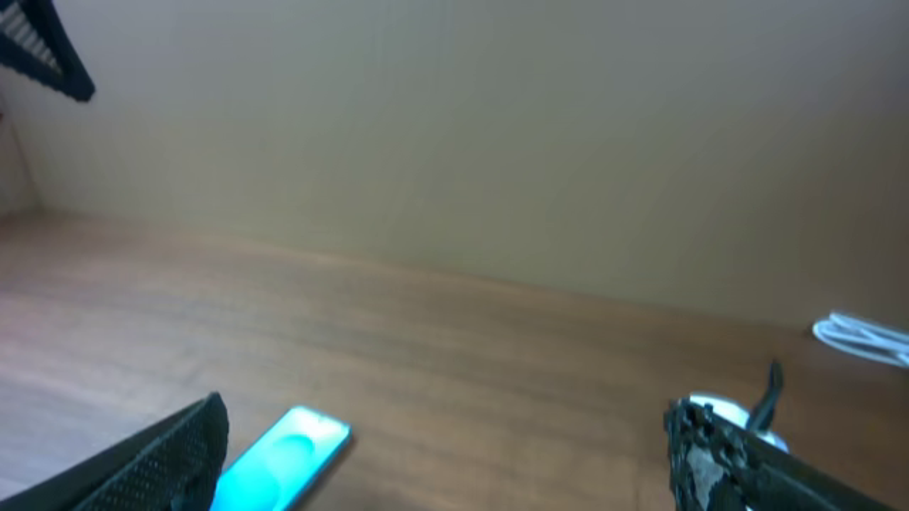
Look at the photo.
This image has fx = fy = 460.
<question>so is the phone left of the tool tip or what</question>
<answer>yes</answer>
<question>The phone: how far in front of the fingers, along the direction the hand points (centimetres)? A rough figure will do. Just the number.</question>
<answer>19</answer>
<question>Figure out if the end effector must move up or down in its own image frame to point at the phone.</question>
<answer>down</answer>
